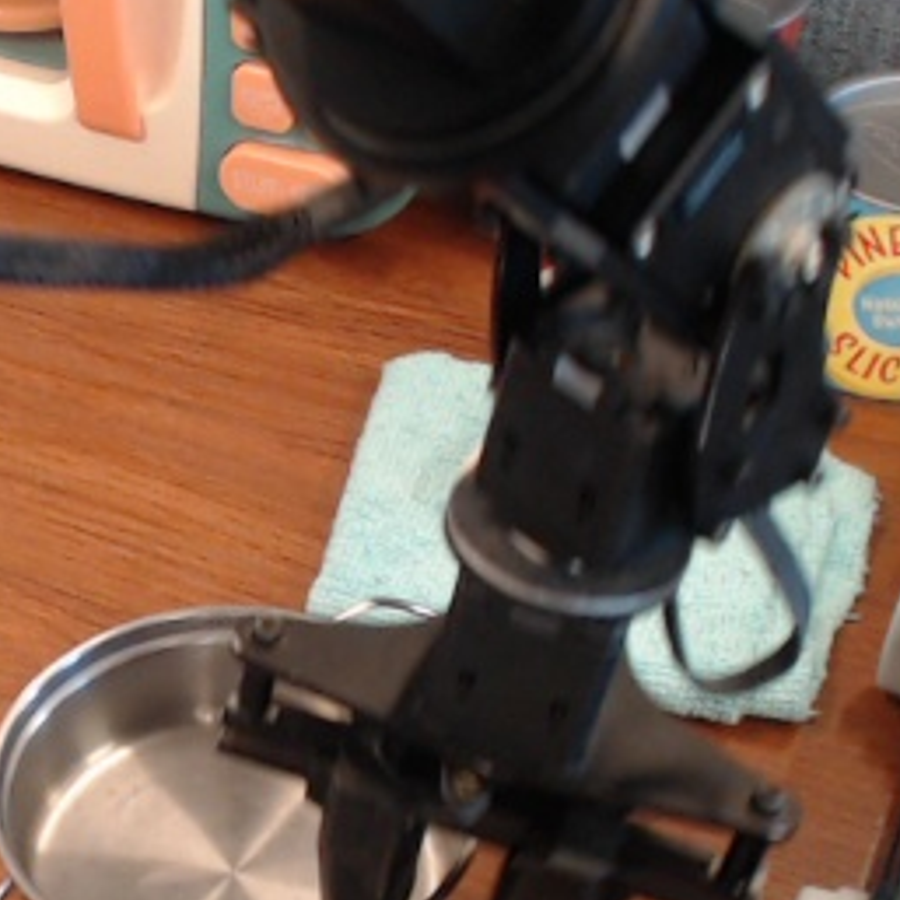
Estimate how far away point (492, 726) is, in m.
0.363
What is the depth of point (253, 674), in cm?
38.7
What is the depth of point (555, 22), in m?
0.215
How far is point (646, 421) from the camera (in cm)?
30.8
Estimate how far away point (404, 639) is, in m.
0.384
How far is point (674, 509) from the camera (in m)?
0.326
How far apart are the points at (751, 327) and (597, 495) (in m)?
0.040
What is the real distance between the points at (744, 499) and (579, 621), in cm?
3.1
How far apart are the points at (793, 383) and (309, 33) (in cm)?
11.5
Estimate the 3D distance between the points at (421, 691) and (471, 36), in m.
0.165
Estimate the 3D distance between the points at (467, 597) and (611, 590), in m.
0.025
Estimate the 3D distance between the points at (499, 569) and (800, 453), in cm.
5.0
